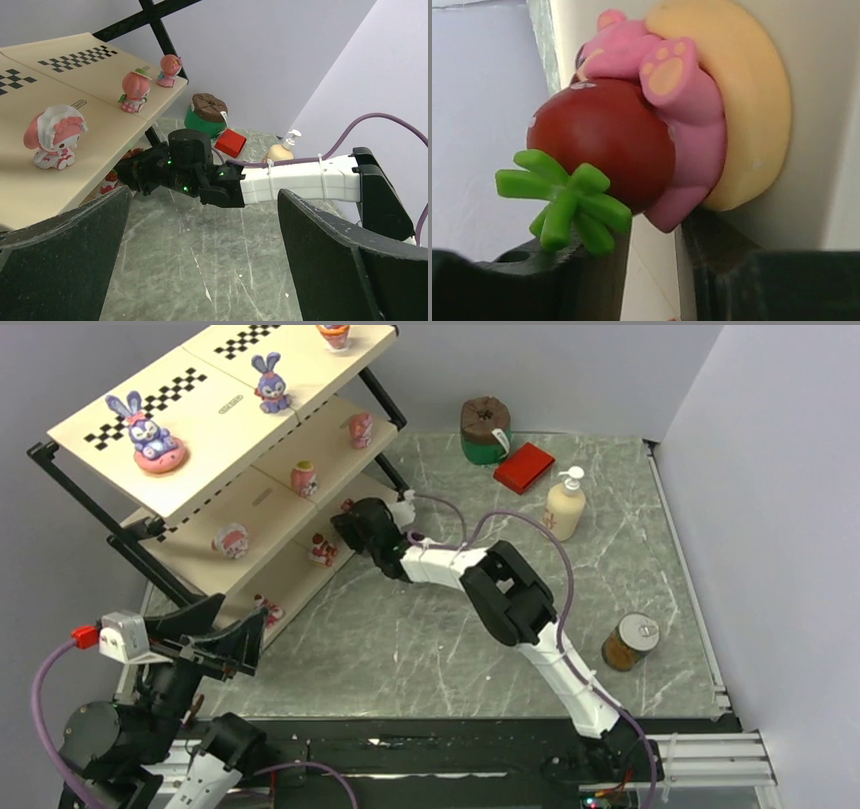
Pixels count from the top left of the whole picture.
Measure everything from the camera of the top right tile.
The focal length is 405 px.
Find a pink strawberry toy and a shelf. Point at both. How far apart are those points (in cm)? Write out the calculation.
Pink strawberry toy: at (639, 136), depth ≈ 8.5 cm
Shelf: at (824, 43), depth ≈ 7.9 cm
Gap in the image plane ≈ 4.1 cm
Depth gap = 8.5 - 7.9 = 0.6 cm
Total distance = sqrt(gap in the image plane^2 + depth gap^2) = sqrt(4.1^2 + 0.6^2) = 4.1 cm
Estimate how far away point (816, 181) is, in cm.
8.9
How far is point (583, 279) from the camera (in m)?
0.076
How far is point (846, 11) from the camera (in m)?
0.073
